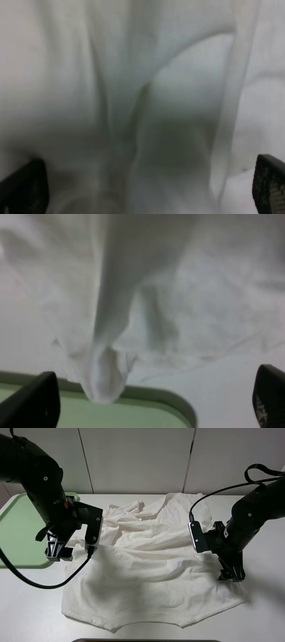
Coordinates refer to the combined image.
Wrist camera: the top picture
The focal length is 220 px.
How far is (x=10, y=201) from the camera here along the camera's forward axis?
74mm

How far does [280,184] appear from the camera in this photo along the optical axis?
85 millimetres

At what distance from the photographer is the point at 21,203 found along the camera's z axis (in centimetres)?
8.1

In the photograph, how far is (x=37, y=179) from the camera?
0.304 feet

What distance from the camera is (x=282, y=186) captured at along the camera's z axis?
0.084 m

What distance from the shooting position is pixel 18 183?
0.080m

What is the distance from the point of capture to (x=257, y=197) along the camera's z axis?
3.94 inches
